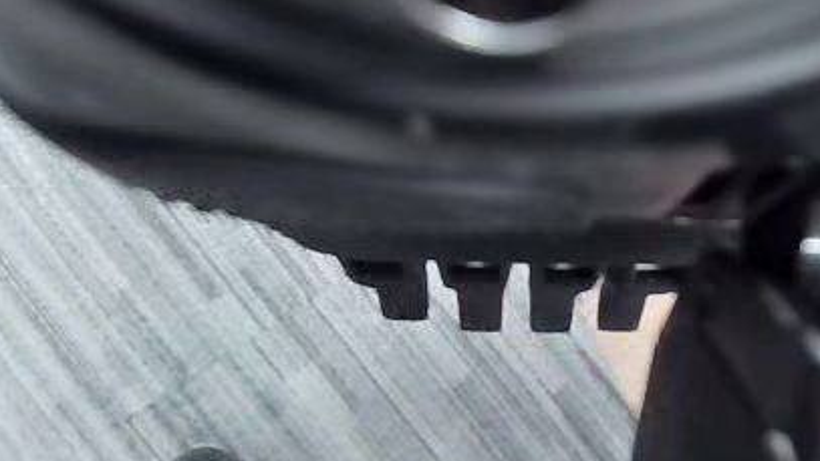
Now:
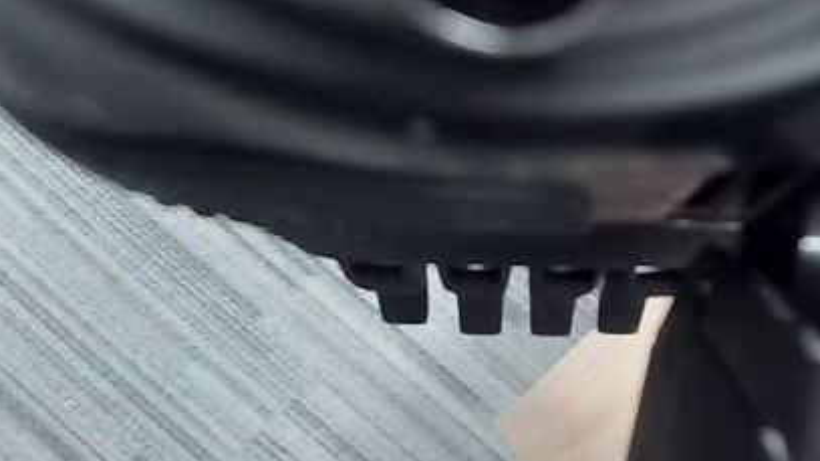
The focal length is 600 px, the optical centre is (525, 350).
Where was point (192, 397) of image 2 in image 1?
hidden
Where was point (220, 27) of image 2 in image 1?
moved
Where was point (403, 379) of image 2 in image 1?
hidden
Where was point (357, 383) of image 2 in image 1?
hidden
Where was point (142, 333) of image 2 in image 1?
hidden
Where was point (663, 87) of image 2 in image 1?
moved
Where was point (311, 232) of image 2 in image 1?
on the gripper
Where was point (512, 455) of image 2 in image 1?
[595, 344]
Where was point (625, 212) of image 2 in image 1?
on the gripper
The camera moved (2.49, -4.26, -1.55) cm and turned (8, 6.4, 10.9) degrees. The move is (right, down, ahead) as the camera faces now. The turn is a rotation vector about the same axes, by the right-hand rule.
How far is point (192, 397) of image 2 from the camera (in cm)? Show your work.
In image 1: hidden, so can't triangulate
Depth by eye ≈ 59.6 cm
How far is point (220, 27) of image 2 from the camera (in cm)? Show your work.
In image 1: it moved, so can't triangulate
Depth by eye ≈ 4.4 cm
